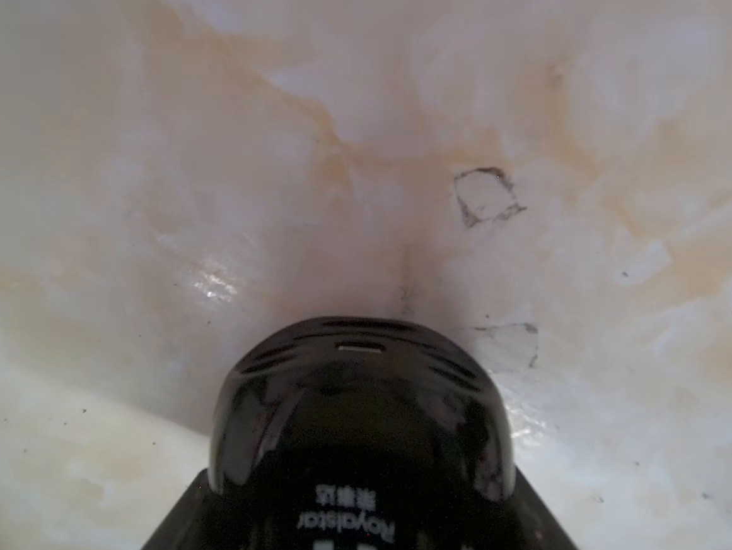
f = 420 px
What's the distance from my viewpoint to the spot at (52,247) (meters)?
0.089 meters

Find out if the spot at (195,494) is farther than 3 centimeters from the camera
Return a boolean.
True

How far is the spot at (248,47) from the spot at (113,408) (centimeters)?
8.6 centimeters

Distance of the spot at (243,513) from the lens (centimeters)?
6.8 centimeters

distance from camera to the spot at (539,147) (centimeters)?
8.5 centimeters

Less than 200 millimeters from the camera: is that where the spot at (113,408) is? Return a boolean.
True

